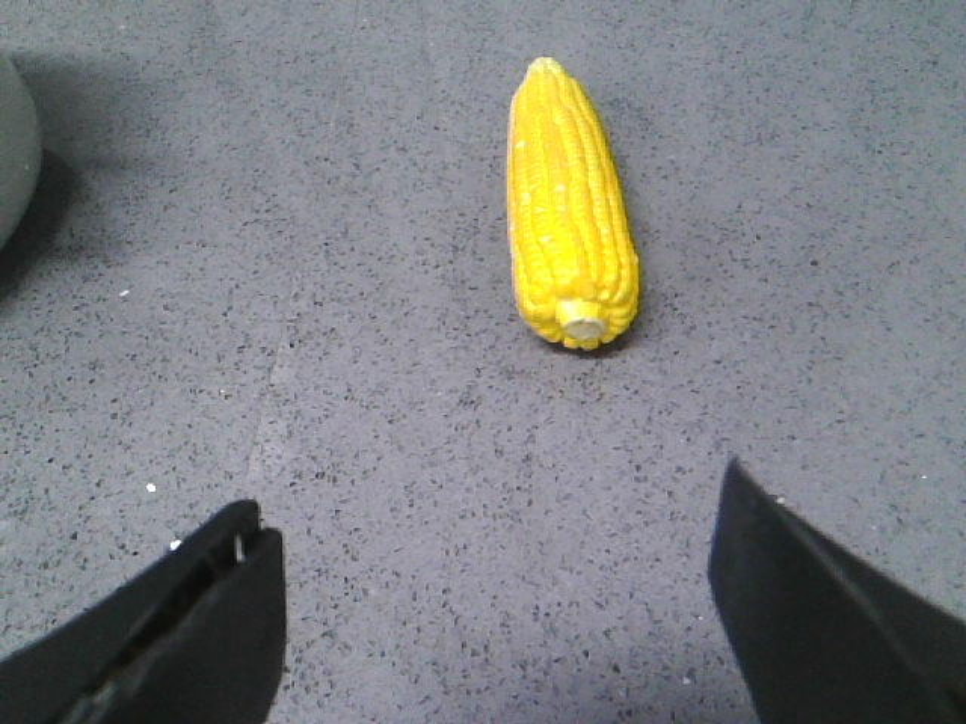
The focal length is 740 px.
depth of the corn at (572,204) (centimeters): 30.2
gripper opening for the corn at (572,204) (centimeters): 4.9
